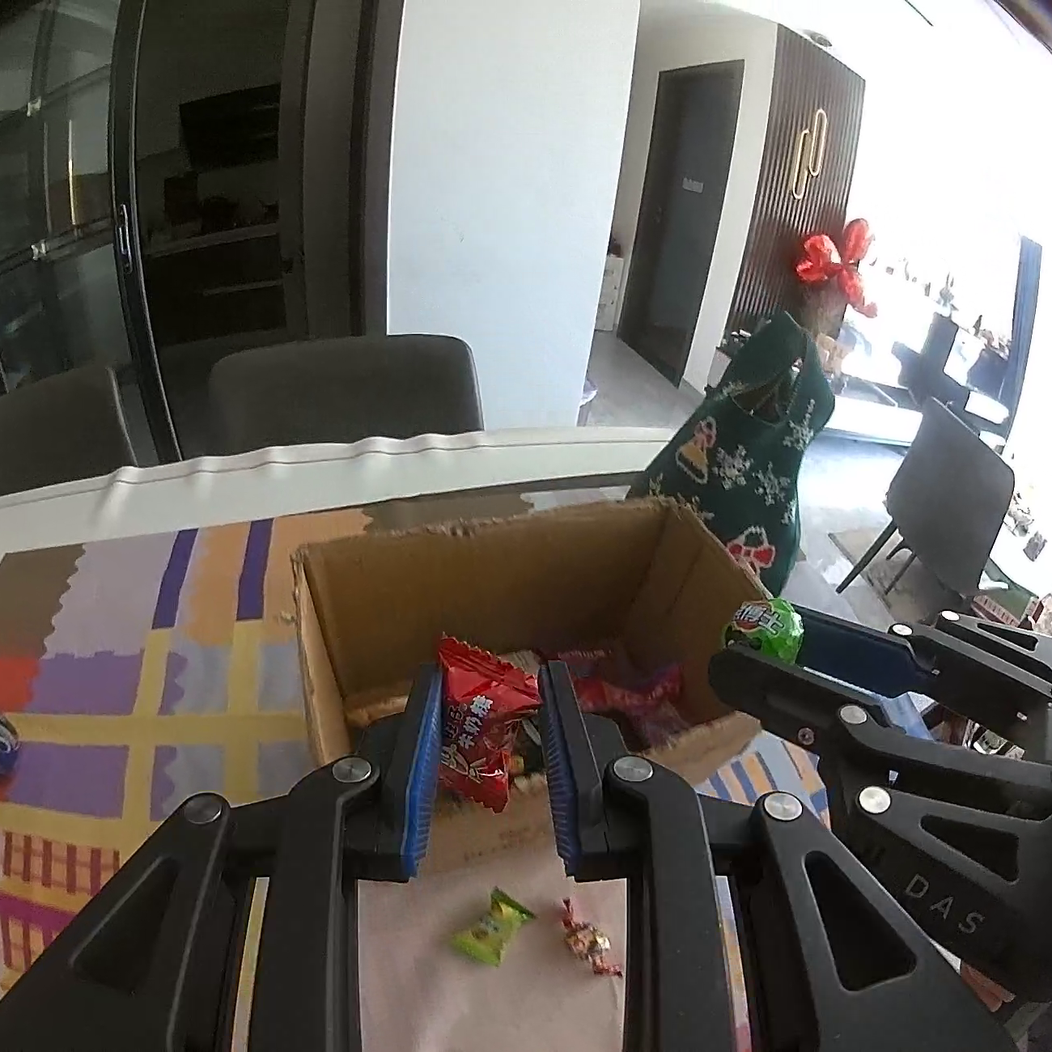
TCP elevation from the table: 0.207 m
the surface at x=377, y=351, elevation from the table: 0.092 m
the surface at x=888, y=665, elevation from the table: 0.233 m
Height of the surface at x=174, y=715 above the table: 0.000 m
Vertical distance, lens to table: 0.321 m
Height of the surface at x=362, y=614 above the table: 0.097 m
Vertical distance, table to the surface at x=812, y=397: 0.202 m
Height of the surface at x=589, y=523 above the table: 0.142 m
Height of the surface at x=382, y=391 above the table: 0.044 m
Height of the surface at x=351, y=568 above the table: 0.135 m
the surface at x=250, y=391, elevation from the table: 0.062 m
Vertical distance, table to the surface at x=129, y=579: 0.000 m
